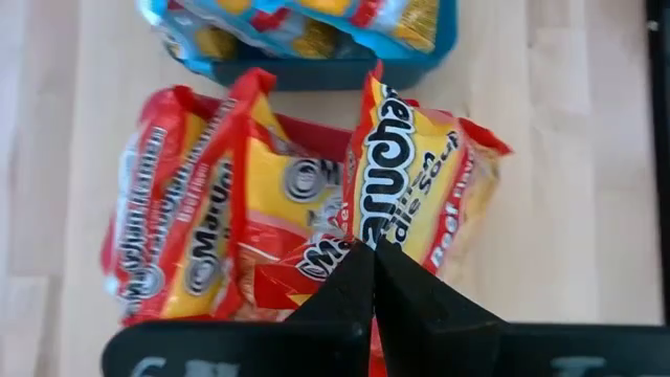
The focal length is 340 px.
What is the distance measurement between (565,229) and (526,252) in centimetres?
3.6

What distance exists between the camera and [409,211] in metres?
0.112

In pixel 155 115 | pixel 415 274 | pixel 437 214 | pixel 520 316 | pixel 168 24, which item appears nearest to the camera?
pixel 415 274

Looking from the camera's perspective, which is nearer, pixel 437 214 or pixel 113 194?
pixel 437 214

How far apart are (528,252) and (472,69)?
0.497 feet

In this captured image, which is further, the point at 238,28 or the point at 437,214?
the point at 238,28

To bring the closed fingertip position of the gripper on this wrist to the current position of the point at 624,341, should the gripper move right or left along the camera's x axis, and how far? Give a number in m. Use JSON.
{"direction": "right", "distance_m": 0.019}

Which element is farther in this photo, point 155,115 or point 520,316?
point 520,316

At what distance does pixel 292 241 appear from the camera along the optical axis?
0.157 meters

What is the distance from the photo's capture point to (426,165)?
11.6 centimetres

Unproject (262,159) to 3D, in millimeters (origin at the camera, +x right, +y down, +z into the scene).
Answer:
(-36, -15, 158)

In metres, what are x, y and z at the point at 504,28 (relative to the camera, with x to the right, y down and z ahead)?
(0.135, -0.133, 0.274)

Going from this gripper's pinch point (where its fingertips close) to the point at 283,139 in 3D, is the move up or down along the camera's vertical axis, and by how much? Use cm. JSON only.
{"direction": "up", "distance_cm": 4.6}

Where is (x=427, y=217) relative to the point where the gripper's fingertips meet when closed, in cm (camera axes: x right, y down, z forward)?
(2.1, -1.0, 0.9)

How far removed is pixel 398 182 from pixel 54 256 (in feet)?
1.002

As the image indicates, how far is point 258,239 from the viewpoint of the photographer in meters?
0.156

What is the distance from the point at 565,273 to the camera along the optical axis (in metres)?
0.259

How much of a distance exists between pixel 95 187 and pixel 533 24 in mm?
383

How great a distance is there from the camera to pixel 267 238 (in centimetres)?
15.6

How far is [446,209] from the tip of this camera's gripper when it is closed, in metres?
0.035

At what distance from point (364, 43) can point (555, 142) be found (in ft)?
0.583

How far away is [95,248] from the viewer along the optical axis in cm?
27.3

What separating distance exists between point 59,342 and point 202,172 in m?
0.224

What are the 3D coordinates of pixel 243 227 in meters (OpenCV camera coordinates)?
(-0.044, 0.016, 0.156)

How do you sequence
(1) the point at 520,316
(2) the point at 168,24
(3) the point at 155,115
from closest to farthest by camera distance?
(3) the point at 155,115 → (2) the point at 168,24 → (1) the point at 520,316

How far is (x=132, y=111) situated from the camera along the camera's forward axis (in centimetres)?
28.0

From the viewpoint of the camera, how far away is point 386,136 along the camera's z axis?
4.40 inches
